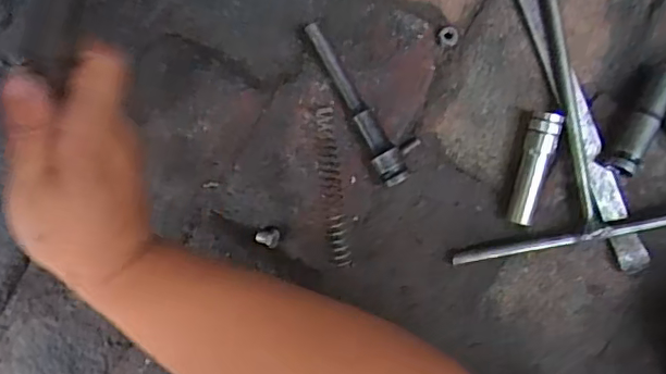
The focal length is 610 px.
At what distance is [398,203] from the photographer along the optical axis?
0.451 metres

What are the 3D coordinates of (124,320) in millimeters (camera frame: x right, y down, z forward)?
(-101, 64, 294)

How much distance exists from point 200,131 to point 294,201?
88 millimetres

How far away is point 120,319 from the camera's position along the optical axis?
0.963ft

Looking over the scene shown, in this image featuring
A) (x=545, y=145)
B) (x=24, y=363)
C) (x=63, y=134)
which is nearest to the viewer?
(x=63, y=134)

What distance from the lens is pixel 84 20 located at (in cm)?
45.1

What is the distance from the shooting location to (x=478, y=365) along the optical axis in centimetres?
44.4

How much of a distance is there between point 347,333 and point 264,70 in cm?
23.3

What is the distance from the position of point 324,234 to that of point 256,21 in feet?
0.548

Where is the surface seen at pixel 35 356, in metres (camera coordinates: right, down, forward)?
(-0.234, 0.133, 0.478)

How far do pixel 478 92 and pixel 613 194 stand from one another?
0.119 metres

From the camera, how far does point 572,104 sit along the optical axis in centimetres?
42.4

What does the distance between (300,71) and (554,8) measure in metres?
0.181

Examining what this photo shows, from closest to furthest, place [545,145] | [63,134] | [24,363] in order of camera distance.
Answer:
1. [63,134]
2. [545,145]
3. [24,363]

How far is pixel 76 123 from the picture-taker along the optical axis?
0.273 meters

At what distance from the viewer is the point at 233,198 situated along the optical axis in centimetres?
45.9

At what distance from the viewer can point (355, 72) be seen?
442mm

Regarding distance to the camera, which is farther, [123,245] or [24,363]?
[24,363]

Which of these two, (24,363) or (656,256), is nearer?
(656,256)

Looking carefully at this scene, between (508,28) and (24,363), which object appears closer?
(508,28)

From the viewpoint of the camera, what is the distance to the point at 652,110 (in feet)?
1.366

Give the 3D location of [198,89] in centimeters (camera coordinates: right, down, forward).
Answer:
(-10.0, -7.3, 45.4)

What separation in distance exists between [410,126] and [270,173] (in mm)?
109
